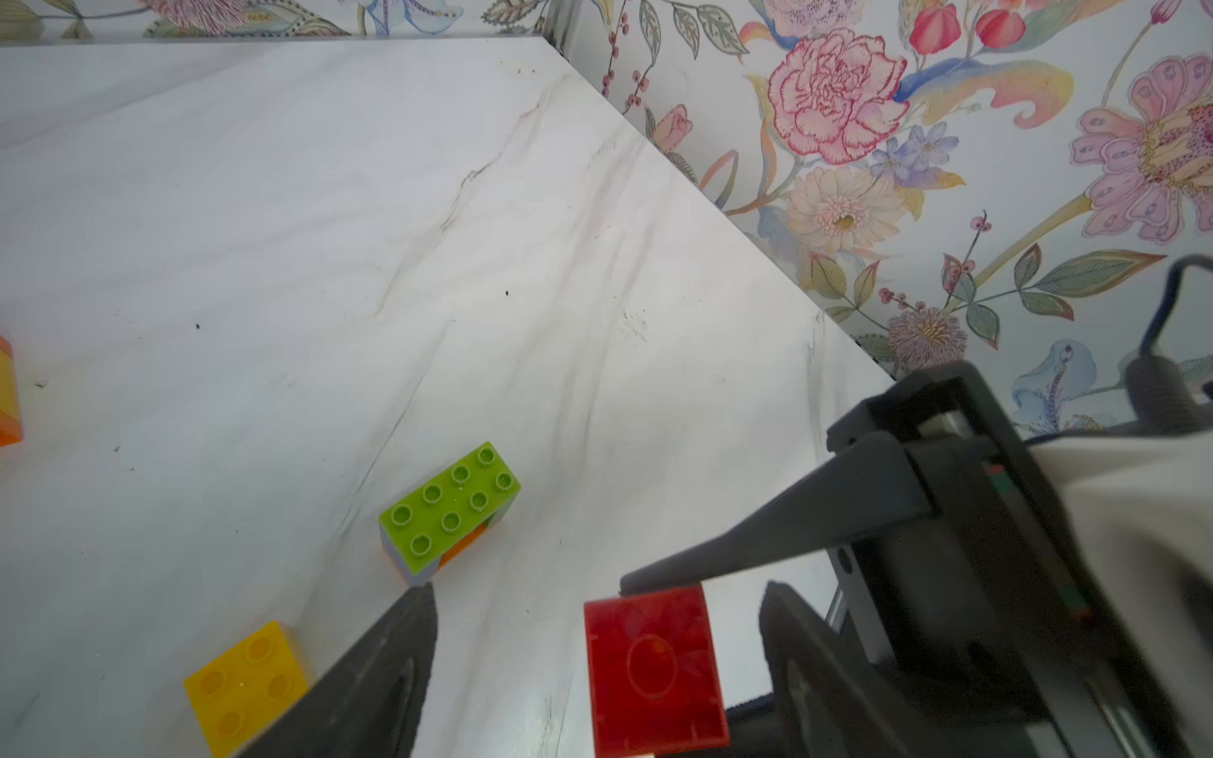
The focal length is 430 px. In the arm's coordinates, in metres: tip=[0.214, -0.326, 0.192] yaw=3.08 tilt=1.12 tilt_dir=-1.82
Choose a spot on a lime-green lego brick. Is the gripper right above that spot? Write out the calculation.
Lime-green lego brick: pixel (436, 517)
Where the gripper would land: (476, 658)
Offset right in the image ≈ -0.036 m
Offset up in the image ≈ 0.052 m
Image right, in the arm's axes = (cos(yaw), sin(yaw)) = (cos(3.08), sin(3.08)) = (-0.998, 0.062)
Image up, in the arm's axes = (-sin(yaw), cos(yaw)) = (-0.062, -0.998)
Move = offset right × image right + offset up × image up = -0.036 × (-0.998, 0.062) + 0.052 × (-0.062, -0.998) = (0.033, -0.054) m
New position = tip + move = (0.214, -0.326) + (0.033, -0.054) = (0.247, -0.380) m
Distance to move = √(0.033² + (-0.054)²) = 0.063 m
Lined up (within 0.02 m)? 0.063 ≥ 0.02, so no
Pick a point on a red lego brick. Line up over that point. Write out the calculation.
Red lego brick: pixel (654, 683)
Where the gripper would land: (476, 658)
Offset right in the image ≈ 0.019 m
Offset up in the image ≈ -0.013 m
Image right, in the arm's axes = (cos(yaw), sin(yaw)) = (cos(3.08), sin(3.08)) = (-0.998, 0.062)
Image up, in the arm's axes = (-sin(yaw), cos(yaw)) = (-0.062, -0.998)
Move = offset right × image right + offset up × image up = 0.019 × (-0.998, 0.062) + (-0.013) × (-0.062, -0.998) = (-0.018, 0.014) m
New position = tip + move = (0.214, -0.326) + (-0.018, 0.014) = (0.196, -0.312) m
Distance to move = √((-0.018)² + 0.014²) = 0.023 m
Lined up before moving (within 0.02 m)? 0.023 ≥ 0.02, so no
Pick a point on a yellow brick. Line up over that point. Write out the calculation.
Yellow brick: pixel (254, 680)
Where the gripper would land: (476, 658)
Offset right in the image ≈ -0.092 m
Offset up in the image ≈ -0.011 m
Image right, in the arm's axes = (cos(yaw), sin(yaw)) = (cos(3.08), sin(3.08)) = (-0.998, 0.062)
Image up, in the arm's axes = (-sin(yaw), cos(yaw)) = (-0.062, -0.998)
Move = offset right × image right + offset up × image up = -0.092 × (-0.998, 0.062) + (-0.011) × (-0.062, -0.998) = (0.092, 0.005) m
New position = tip + move = (0.214, -0.326) + (0.092, 0.005) = (0.306, -0.321) m
Distance to move = √(0.092² + 0.005²) = 0.092 m
Lined up before moving (within 0.02 m)? 0.092 ≥ 0.02, so no
